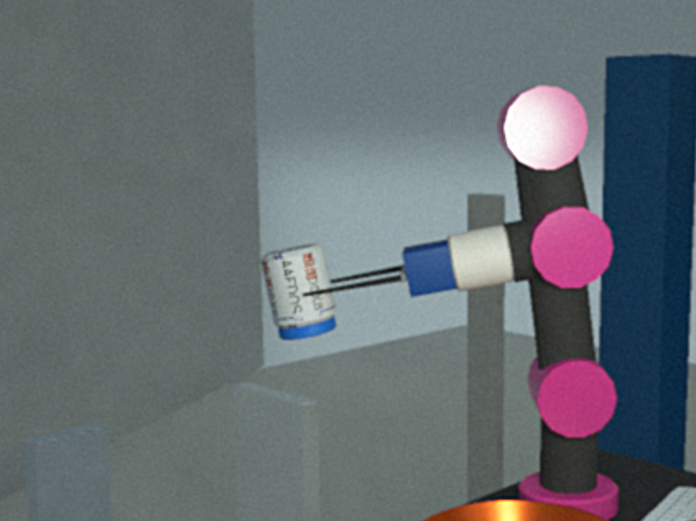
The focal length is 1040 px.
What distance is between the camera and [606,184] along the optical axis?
7.909 feet

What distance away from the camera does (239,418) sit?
240.9cm

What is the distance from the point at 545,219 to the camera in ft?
3.980

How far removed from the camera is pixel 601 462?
1.507 m

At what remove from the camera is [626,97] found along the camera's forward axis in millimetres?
2349

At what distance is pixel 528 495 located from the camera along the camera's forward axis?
1.295 metres

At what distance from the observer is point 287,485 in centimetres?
230.3

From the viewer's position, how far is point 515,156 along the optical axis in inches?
48.71
